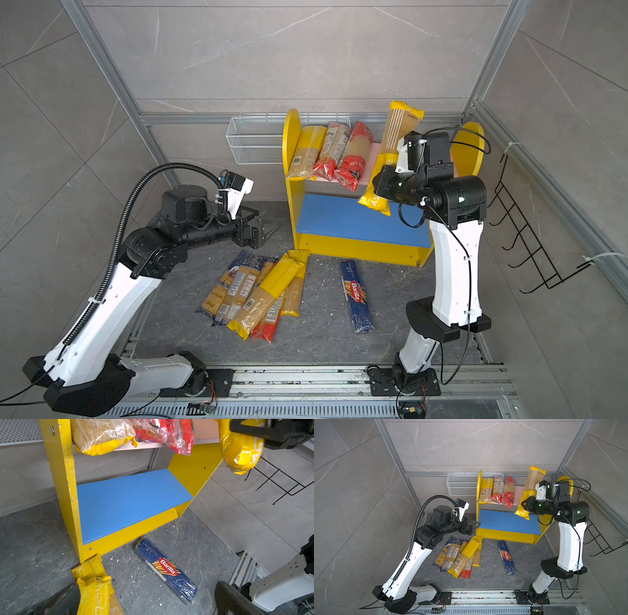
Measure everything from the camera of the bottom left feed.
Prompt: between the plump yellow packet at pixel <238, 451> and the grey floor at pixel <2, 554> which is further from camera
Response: the grey floor

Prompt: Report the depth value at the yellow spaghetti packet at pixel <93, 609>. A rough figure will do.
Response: approx. 348 millimeters

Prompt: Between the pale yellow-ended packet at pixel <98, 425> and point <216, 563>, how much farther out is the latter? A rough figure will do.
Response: approx. 516 millimeters

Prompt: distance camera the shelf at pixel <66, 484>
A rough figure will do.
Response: approx. 210 millimeters

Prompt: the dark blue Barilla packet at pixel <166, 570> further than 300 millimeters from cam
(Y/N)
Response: Y

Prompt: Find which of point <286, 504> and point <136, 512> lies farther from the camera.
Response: point <286, 504>

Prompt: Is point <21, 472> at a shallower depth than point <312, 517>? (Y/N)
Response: Y

